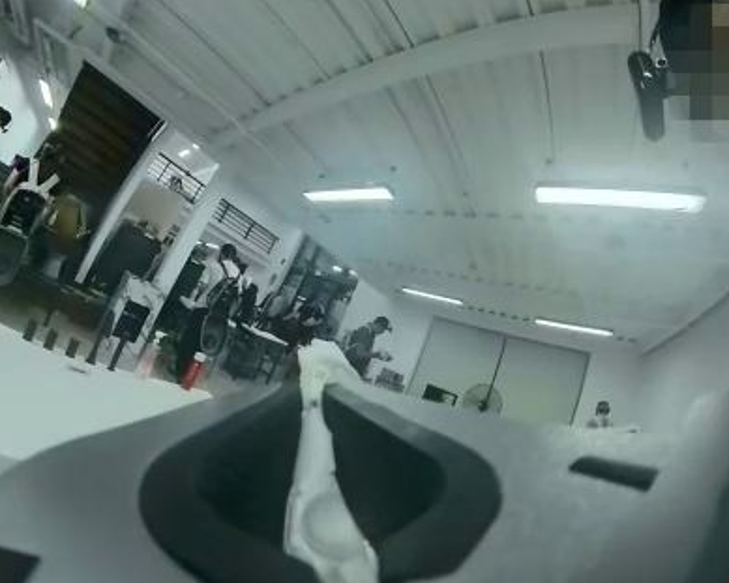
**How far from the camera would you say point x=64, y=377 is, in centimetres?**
Close to 72.2 centimetres.

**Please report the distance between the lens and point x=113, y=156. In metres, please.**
It's 2.740 metres away.

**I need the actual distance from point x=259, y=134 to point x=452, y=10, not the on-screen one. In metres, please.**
About 2.395 metres.

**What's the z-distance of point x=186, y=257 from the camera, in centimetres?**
Point x=186, y=257 sits about 306.4 centimetres away.

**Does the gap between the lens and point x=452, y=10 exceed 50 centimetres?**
Yes

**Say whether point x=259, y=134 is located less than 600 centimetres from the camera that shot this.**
Yes

